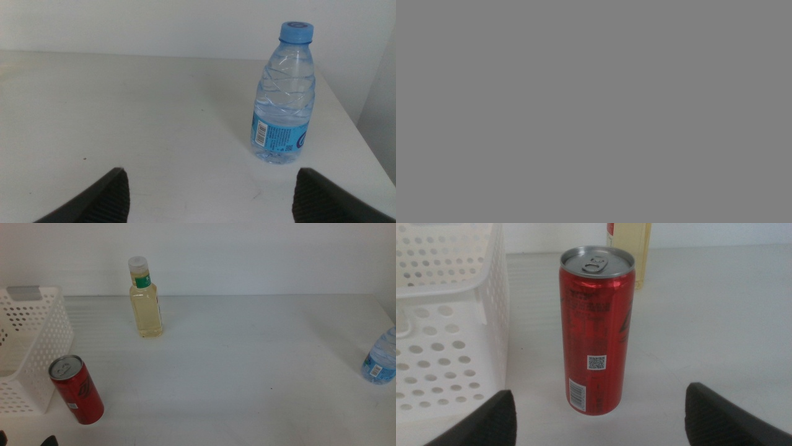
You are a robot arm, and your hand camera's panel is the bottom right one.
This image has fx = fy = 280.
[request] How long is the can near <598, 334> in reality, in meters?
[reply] 0.149 meters
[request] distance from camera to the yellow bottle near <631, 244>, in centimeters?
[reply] 42.1 centimeters
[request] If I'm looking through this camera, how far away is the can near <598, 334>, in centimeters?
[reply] 20.1 centimeters
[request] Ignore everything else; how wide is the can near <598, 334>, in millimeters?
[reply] 51 millimeters
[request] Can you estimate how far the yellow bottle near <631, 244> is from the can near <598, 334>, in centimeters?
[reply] 26.3 centimeters
